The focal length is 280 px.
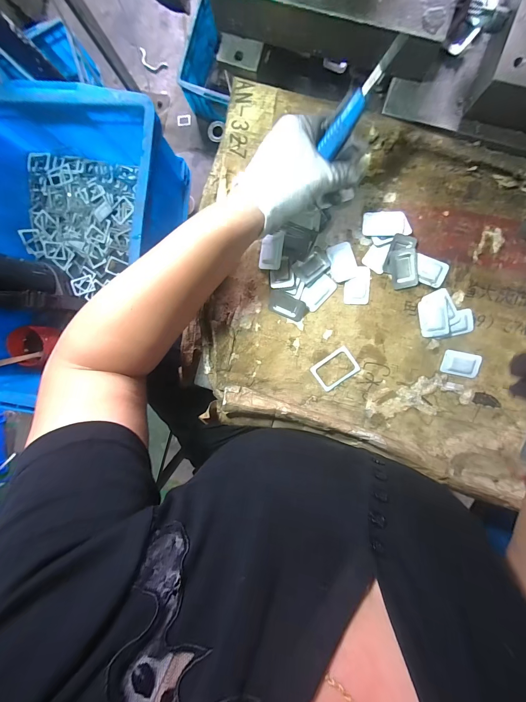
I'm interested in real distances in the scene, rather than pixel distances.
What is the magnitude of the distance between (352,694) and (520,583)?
0.227 metres

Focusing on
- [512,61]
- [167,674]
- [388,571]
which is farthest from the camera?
[512,61]

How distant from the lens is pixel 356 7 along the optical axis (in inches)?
8.82

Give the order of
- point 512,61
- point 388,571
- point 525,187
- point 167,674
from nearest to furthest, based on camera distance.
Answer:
point 167,674 < point 388,571 < point 512,61 < point 525,187

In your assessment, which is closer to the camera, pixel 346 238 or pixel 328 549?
pixel 328 549

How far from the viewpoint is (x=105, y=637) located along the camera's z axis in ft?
0.434

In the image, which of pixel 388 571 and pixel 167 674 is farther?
pixel 388 571

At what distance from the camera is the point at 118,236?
57.5cm

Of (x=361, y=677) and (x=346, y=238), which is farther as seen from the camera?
(x=346, y=238)

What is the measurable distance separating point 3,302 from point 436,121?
646 mm

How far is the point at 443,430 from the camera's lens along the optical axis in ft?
1.085

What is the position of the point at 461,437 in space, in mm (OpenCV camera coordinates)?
(233, 101, 328)

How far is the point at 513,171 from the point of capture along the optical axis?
0.270 m

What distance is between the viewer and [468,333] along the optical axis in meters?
0.306

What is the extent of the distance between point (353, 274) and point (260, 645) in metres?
0.306

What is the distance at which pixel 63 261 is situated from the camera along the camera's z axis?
59.2 cm

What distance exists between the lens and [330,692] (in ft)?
0.460

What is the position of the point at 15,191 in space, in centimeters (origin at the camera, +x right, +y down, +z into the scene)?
(-48.1, -31.0, 54.5)

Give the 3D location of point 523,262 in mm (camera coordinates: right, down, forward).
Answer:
(269, -91, 289)

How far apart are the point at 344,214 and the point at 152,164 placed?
314 millimetres

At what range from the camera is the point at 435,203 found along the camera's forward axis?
0.967 ft

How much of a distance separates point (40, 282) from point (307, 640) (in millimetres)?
666

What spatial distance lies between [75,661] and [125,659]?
21 mm
